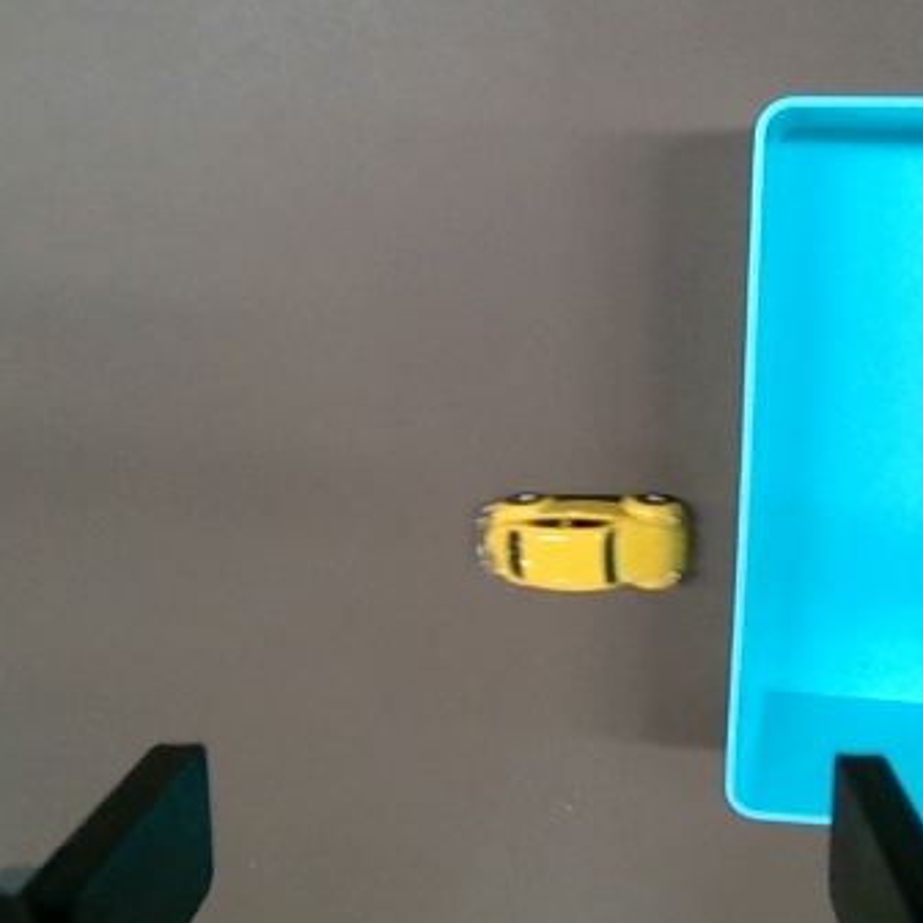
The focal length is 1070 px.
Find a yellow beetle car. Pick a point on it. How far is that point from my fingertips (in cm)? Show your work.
Where the fingertips would meet: pixel (530, 775), depth ≈ 16.4 cm
Yellow beetle car: pixel (548, 542), depth ≈ 54.6 cm
Forward = object depth - fingertip depth = 54.6 - 16.4 = 38.2 cm
Right of the fingertips ≈ -1.6 cm
Down from the fingertips ≈ 1.9 cm
Distance = √(forward² + right² + down²) = √(38.2² + (-1.6)² + 1.9²) = 38.3 cm
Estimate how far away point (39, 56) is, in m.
0.560
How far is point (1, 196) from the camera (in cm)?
58.2
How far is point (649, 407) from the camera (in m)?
0.555
